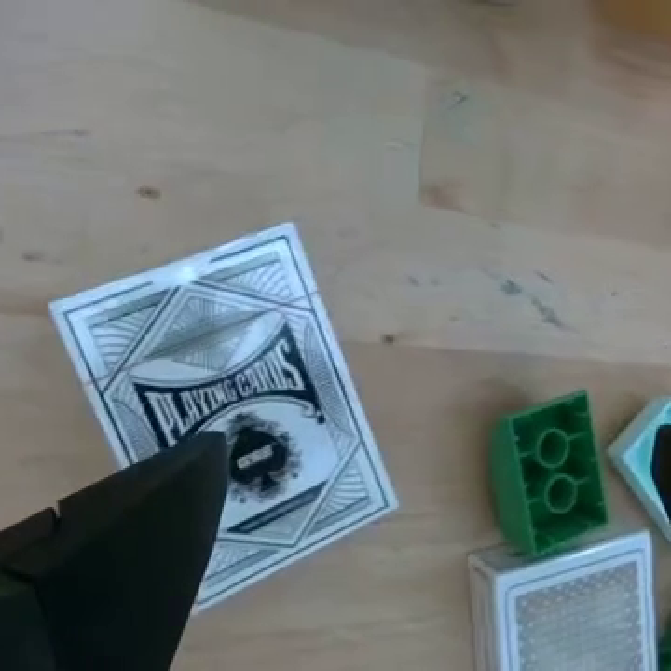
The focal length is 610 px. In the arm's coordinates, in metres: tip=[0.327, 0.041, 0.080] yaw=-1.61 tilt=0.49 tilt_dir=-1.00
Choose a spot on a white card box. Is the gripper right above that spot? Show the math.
White card box: pixel (224, 405)
Spot straight below the gripper: (322, 392)
Offset right in the image ≈ -0.027 m
Offset up in the image ≈ -0.002 m
Image right, in the arm's axes = (cos(yaw), sin(yaw)) = (cos(-1.61), sin(-1.61)) = (-0.039, -0.999)
Image up, in the arm's axes = (-sin(yaw), cos(yaw)) = (0.999, -0.039)
Move = offset right × image right + offset up × image up = -0.027 × (-0.039, -0.999) + (-0.002) × (0.999, -0.039) = (-0.001, 0.027) m
Goal = tip + move = (0.327, 0.041) + (-0.001, 0.027) = (0.326, 0.068) m
Distance to move = √((-0.001)² + 0.027²) = 0.027 m
Lined up (within 0.02 m)? 0.027 ≥ 0.02, so no
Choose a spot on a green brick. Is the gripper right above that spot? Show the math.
Green brick: pixel (548, 472)
Spot straight below the gripper: (322, 392)
Offset right in the image ≈ 0.076 m
Offset up in the image ≈ -0.031 m
Image right, in the arm's axes = (cos(yaw), sin(yaw)) = (cos(-1.61), sin(-1.61)) = (-0.039, -0.999)
Image up, in the arm's axes = (-sin(yaw), cos(yaw)) = (0.999, -0.039)
Move = offset right × image right + offset up × image up = 0.076 × (-0.039, -0.999) + (-0.031) × (0.999, -0.039) = (-0.034, -0.075) m
Goal = tip + move = (0.327, 0.041) + (-0.034, -0.075) = (0.293, -0.034) m
Distance to move = √((-0.034)² + (-0.075)²) = 0.082 m
Lined up (within 0.02 m)? 0.082 ≥ 0.02, so no
